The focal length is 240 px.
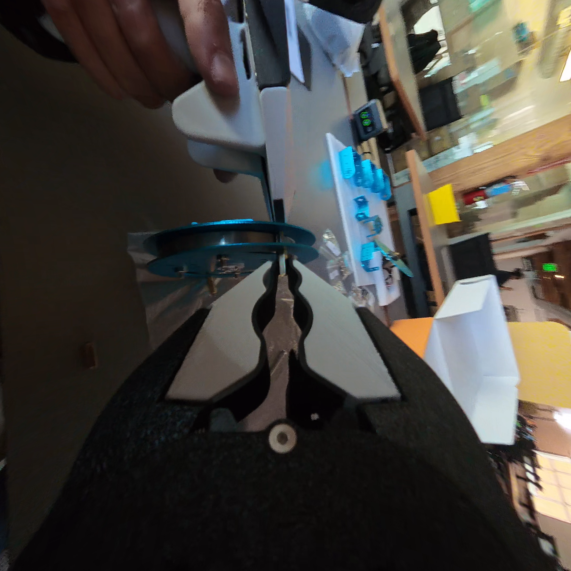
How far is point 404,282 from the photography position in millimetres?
1615

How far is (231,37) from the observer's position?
12.0 cm

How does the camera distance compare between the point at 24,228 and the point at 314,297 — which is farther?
the point at 24,228

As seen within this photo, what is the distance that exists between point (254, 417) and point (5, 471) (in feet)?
0.545

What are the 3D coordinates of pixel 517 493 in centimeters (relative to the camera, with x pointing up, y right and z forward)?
(-330.8, 368.5, 380.4)

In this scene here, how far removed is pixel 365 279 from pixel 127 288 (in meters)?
0.426

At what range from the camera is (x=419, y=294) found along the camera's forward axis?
4.169ft

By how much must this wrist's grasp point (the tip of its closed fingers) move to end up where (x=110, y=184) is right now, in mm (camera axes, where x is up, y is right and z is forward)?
(60, -130, 26)

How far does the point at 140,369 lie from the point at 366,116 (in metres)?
0.744

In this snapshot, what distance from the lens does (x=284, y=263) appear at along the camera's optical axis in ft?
0.457

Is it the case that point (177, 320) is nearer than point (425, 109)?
Yes

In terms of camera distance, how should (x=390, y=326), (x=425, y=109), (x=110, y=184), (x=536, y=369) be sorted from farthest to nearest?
(x=425, y=109) > (x=536, y=369) > (x=390, y=326) > (x=110, y=184)

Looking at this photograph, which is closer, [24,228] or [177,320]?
[24,228]

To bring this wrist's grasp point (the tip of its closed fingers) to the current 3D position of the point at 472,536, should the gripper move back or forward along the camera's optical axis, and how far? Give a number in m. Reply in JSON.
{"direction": "back", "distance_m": 0.113}

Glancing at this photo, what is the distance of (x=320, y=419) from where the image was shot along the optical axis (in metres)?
0.299

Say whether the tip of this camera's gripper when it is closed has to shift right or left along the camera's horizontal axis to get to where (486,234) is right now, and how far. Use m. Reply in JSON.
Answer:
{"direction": "right", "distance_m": 1.571}

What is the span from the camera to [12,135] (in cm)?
14.4

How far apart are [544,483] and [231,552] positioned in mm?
7935

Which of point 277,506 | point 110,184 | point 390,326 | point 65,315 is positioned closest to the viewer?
point 277,506

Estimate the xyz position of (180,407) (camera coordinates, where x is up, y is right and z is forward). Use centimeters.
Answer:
(-3.1, -2.7, 6.2)

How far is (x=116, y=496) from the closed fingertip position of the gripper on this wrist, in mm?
125

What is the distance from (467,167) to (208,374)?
2869 millimetres

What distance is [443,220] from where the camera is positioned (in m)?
1.363

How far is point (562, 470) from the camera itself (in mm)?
4723

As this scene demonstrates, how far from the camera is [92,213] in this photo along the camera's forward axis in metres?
0.167

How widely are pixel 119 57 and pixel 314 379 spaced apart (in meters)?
0.181

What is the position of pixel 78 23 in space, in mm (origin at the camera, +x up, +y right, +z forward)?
(126, -99, 115)
